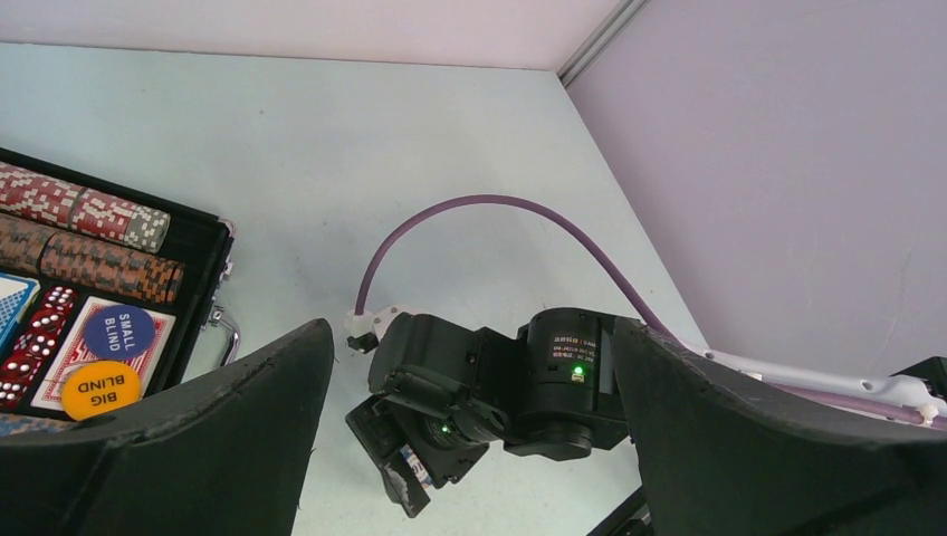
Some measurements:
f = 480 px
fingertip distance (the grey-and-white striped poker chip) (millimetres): 397
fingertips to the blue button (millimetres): 380
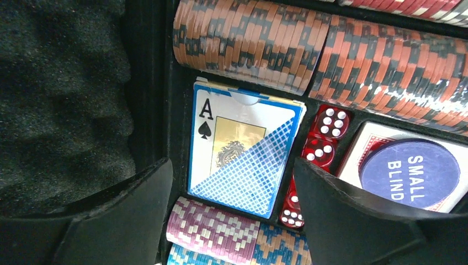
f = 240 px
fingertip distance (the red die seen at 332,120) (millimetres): 64
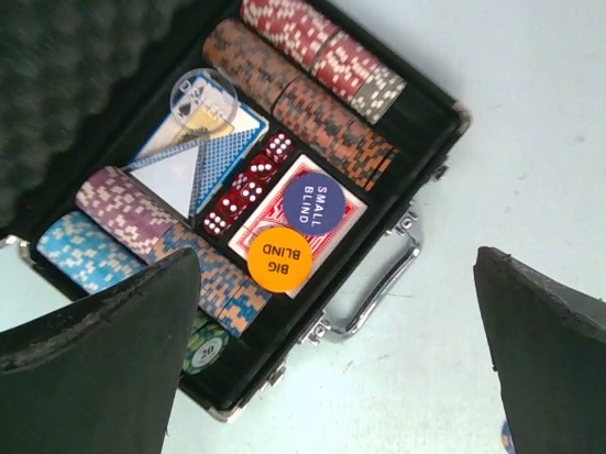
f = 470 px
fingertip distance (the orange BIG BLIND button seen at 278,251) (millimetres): 212
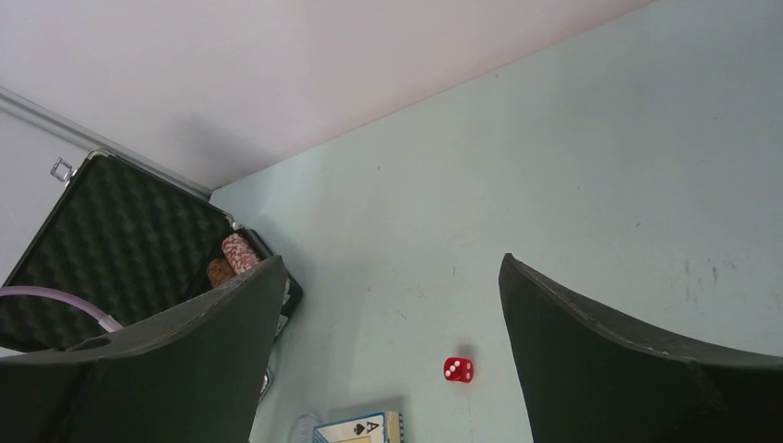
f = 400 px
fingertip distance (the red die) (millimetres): 193
